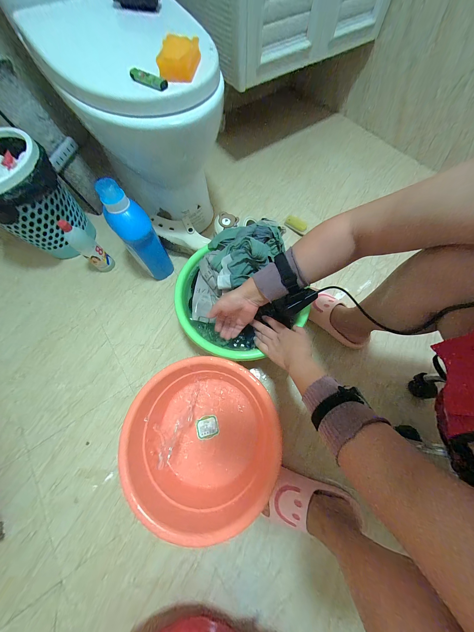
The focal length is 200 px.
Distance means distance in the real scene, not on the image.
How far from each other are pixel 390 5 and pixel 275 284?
1.18m

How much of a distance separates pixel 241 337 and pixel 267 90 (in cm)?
106.3

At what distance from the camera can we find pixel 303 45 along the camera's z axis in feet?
2.26

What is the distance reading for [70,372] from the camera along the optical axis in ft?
1.97

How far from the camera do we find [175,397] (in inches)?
22.41

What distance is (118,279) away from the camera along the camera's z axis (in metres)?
0.72

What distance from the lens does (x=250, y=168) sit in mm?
936

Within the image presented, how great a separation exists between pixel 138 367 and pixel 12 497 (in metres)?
0.41

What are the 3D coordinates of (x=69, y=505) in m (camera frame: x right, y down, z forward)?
(-0.411, 0.466, 0.492)

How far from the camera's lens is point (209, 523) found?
39.8cm

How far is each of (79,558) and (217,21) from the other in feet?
5.01

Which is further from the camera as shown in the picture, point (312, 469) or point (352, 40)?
point (352, 40)

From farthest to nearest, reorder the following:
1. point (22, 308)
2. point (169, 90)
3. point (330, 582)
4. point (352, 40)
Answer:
point (352, 40) > point (22, 308) > point (330, 582) > point (169, 90)

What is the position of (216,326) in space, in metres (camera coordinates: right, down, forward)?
(-0.054, 0.028, 0.521)

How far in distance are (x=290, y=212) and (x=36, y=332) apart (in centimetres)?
99.5

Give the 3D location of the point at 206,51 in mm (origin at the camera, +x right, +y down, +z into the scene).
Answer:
(-65, -558, 422)

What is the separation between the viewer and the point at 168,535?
380mm

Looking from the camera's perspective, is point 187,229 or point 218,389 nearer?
point 218,389

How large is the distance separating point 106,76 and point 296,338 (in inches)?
37.49

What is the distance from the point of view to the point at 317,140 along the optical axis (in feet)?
3.43

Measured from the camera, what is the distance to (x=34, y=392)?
1.883 ft

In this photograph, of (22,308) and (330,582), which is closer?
(330,582)

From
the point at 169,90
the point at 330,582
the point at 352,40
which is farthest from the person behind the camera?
the point at 352,40
